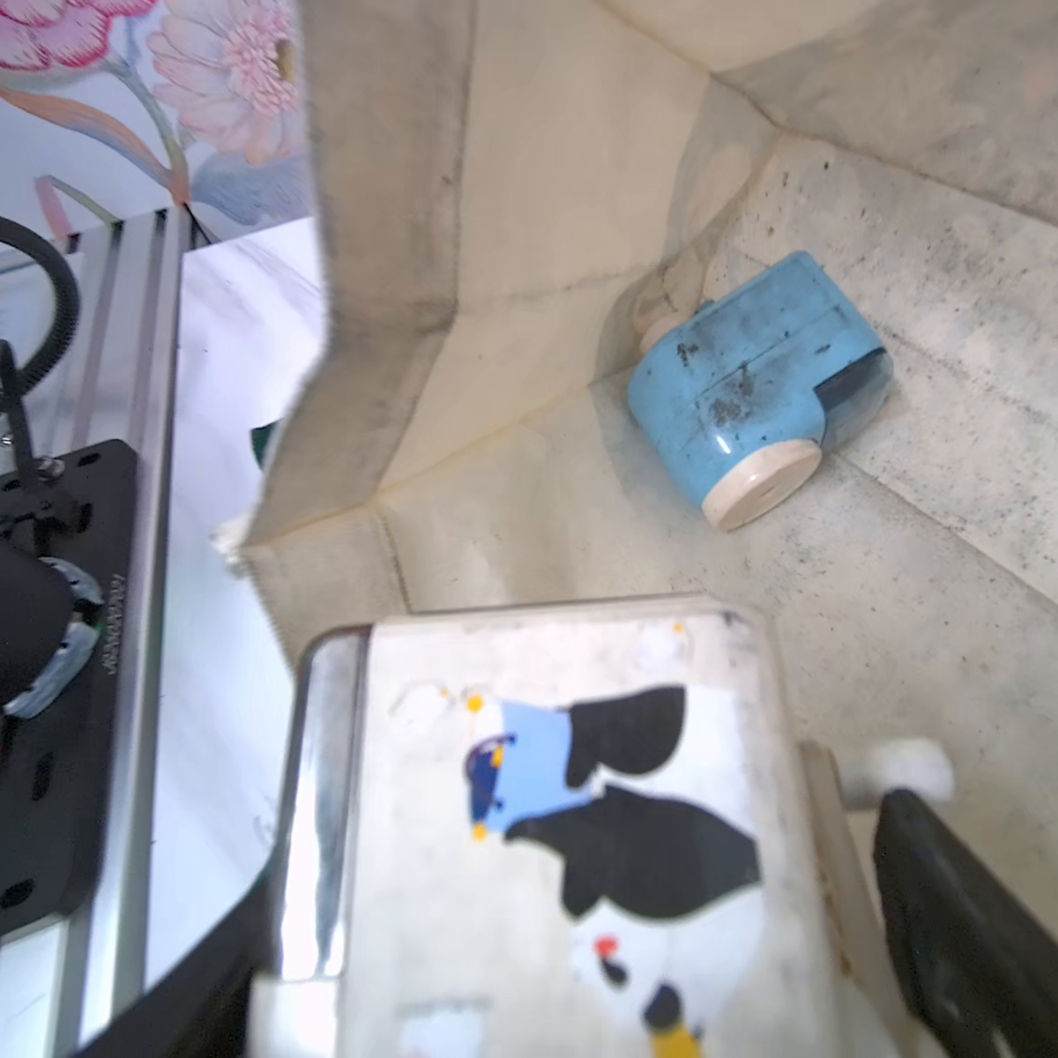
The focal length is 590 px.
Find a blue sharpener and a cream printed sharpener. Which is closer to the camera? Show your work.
Blue sharpener: at (755, 384), depth ≈ 21.2 cm
Cream printed sharpener: at (544, 752), depth ≈ 6.9 cm
Compare the depths: 6.9 < 21.2
Answer: cream printed sharpener
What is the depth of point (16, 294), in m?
0.381
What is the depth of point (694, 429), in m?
0.218
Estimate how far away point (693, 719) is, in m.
0.070
